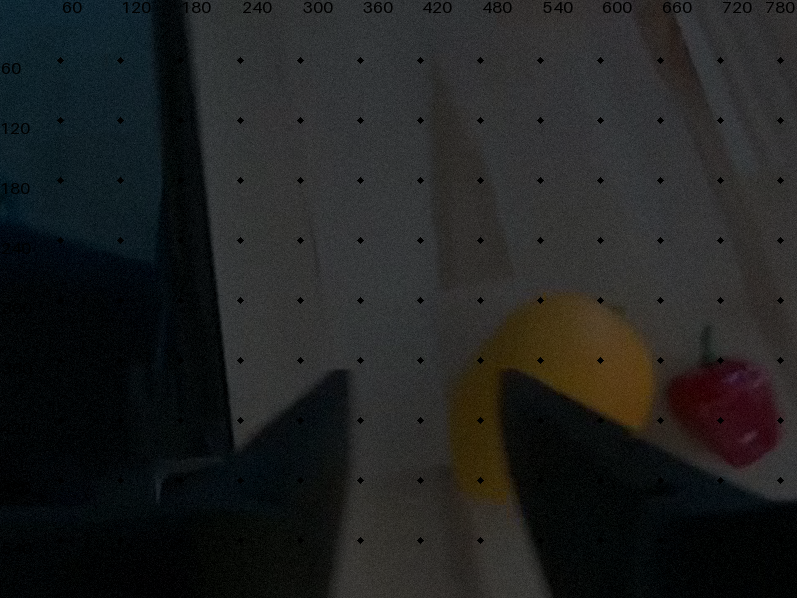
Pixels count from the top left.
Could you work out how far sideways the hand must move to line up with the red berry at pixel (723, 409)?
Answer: Right by 102 mm
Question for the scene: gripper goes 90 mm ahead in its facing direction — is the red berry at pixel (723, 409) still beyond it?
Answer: Nope
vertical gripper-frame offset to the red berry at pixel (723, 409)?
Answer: Down by 40 mm
